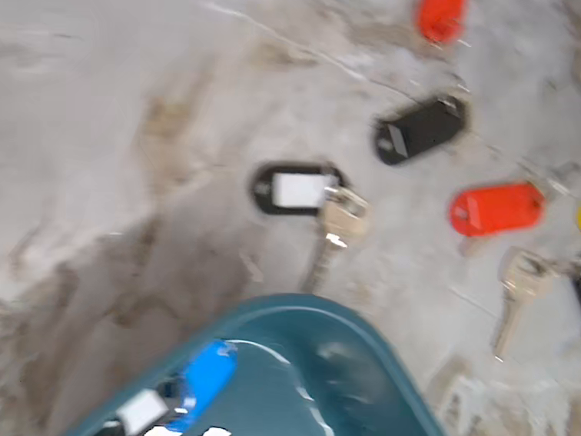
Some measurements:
1. From this vantage point, how far off is the surface at <161, 28>? [m] Leave out the unit.
0.257
2. Which sits further from the lens, the surface at <97, 320> or the surface at <355, 84>?
surface at <355, 84>
3. What's the z-distance of the surface at <380, 181> from the camera? [m] Leave out the unit.
0.292
4. Say the depth of the surface at <97, 63>. [m] Leave out the unit.
0.243
5. What distance separates the surface at <298, 392> from the camera? [m] Leave out the unit.
0.255
6. I want to know how far the surface at <554, 8> is from the camera. [m] Leave out the unit.
0.342
